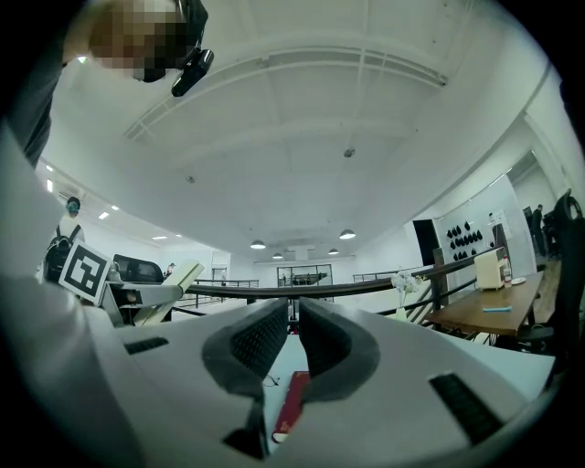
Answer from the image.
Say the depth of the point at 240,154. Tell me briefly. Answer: The camera is separated from the point at 240,154 by 246.8cm.
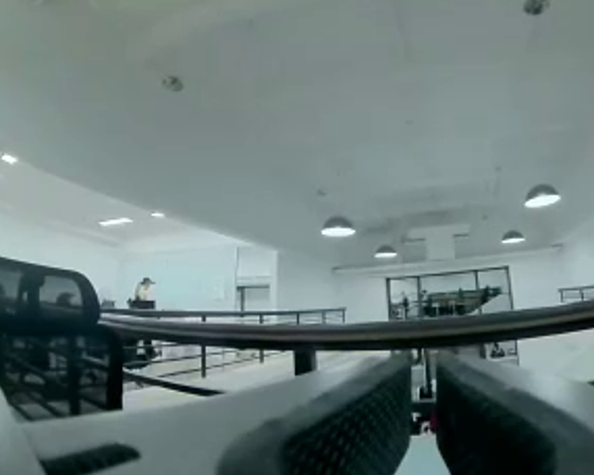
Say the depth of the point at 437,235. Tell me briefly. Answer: The camera is separated from the point at 437,235 by 554.3cm.
